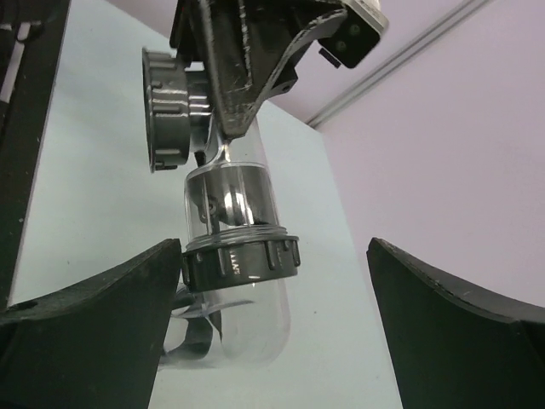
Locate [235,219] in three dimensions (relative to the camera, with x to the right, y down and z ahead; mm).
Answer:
(-19, 8, 171)

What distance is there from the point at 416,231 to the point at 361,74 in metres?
0.47

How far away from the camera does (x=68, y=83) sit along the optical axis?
0.47 metres

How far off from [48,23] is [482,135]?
0.81 m

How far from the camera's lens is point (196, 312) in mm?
171

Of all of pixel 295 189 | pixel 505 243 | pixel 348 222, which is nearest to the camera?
pixel 505 243

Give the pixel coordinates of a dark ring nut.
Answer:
(243, 264)

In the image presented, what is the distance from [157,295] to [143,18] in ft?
2.39

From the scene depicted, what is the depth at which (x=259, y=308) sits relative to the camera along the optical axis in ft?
0.55

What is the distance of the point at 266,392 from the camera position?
18.62 inches

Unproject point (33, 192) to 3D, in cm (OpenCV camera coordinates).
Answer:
(-26.7, -1.1, 37.3)

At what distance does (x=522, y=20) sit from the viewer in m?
0.70

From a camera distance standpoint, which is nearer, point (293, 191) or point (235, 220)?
point (235, 220)

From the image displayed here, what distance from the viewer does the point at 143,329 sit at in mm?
109

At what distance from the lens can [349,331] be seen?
2.211ft

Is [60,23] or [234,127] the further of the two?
[60,23]

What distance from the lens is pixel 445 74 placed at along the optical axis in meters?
0.80

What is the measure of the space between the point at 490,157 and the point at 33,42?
2.666ft
